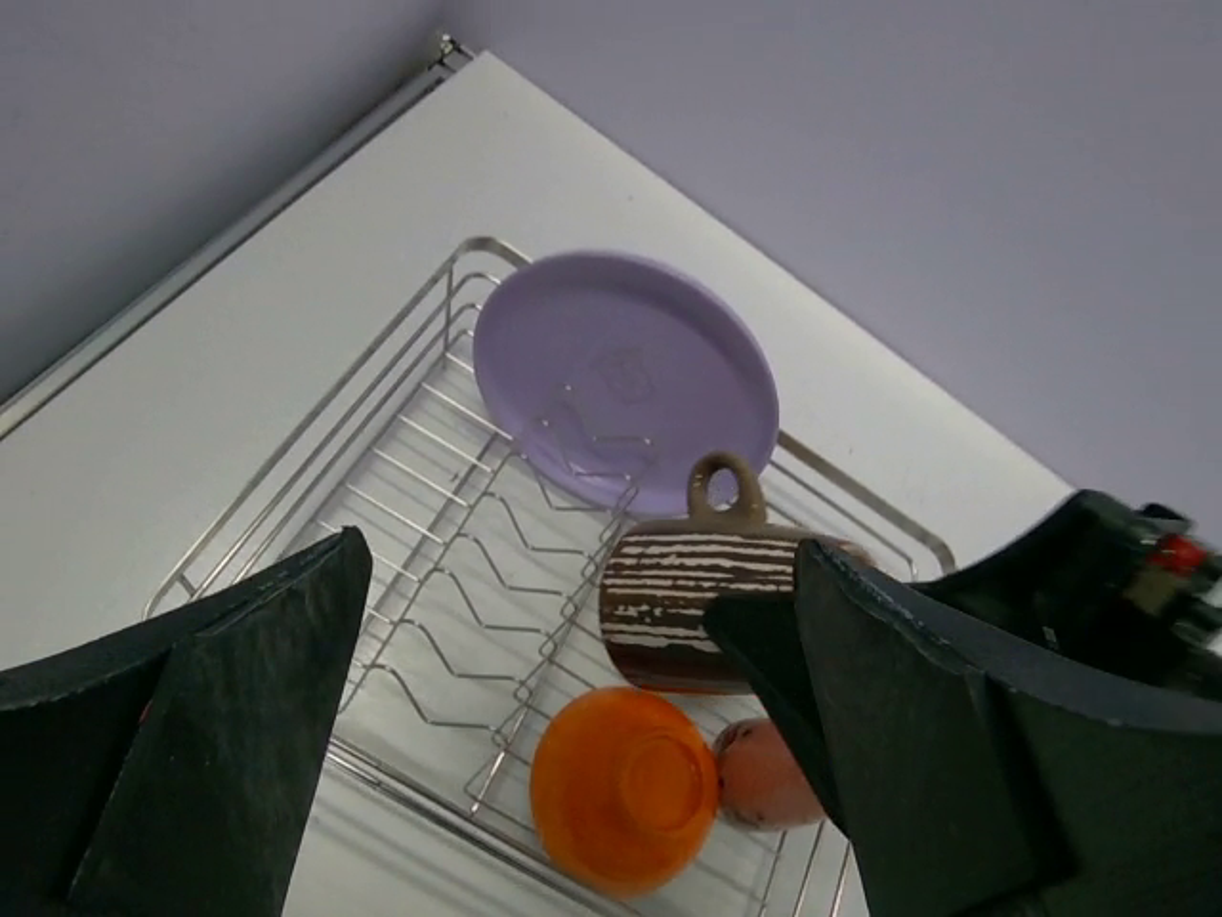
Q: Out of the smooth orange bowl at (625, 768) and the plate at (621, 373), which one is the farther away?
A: The plate is the farther one.
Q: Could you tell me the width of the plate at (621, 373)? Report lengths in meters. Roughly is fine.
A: Maybe 0.20 meters.
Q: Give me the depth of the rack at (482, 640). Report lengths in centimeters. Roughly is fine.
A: I'd estimate 48 centimeters.
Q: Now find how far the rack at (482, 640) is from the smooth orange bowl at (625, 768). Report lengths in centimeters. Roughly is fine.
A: approx 13 centimeters
